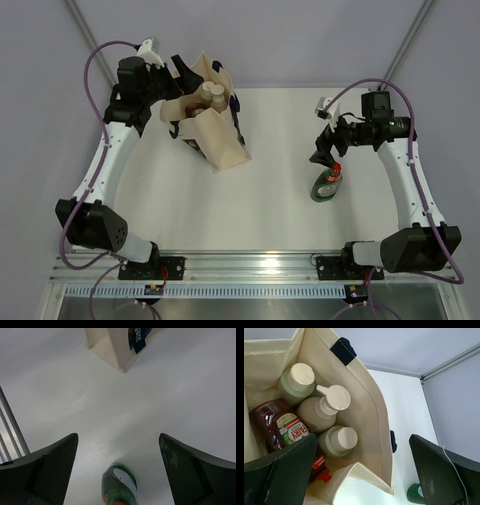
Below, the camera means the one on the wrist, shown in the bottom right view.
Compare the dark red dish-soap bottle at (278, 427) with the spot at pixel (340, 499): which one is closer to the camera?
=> dark red dish-soap bottle at (278, 427)
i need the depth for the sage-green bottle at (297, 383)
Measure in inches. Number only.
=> 12.0
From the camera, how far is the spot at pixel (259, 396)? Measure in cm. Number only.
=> 35.5
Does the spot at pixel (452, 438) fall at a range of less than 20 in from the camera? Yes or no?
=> No
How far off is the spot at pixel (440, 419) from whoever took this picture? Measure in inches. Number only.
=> 34.5
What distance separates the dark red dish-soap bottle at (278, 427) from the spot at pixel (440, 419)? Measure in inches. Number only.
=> 32.6
